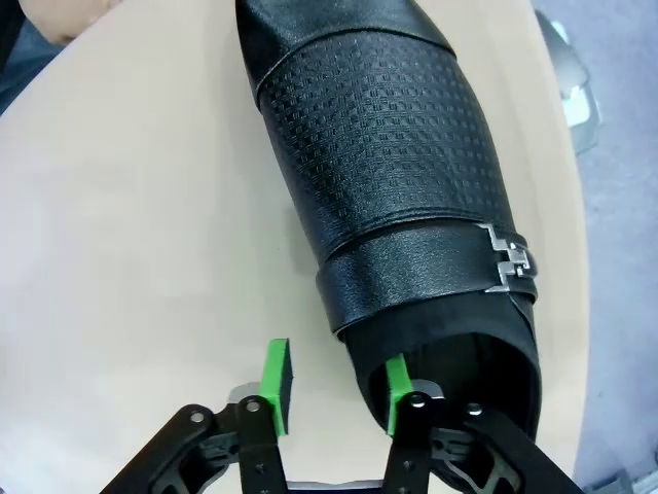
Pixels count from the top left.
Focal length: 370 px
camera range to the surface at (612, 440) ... 142.2 centimeters
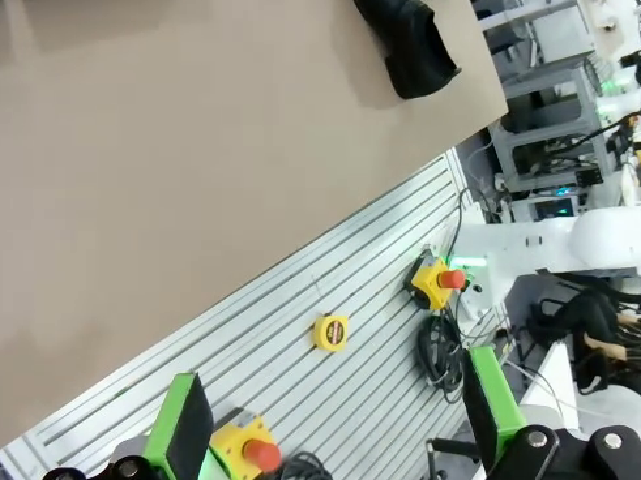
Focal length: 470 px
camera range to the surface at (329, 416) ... 76.2 centimeters
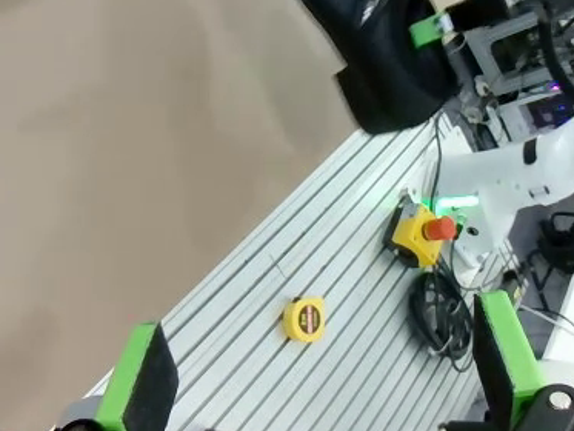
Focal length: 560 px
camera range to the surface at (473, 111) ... 279.5 centimeters
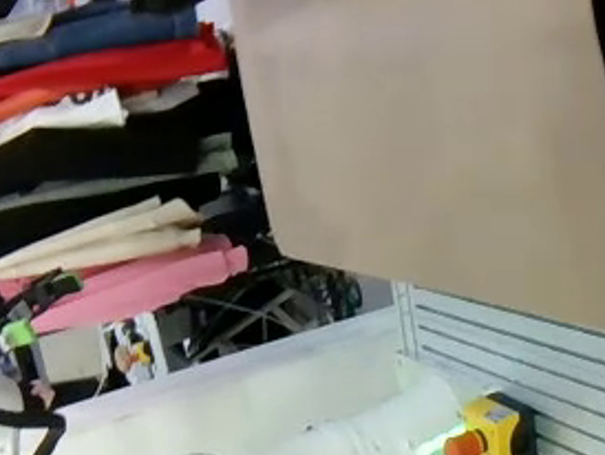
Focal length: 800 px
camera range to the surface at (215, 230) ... 207.4 centimeters
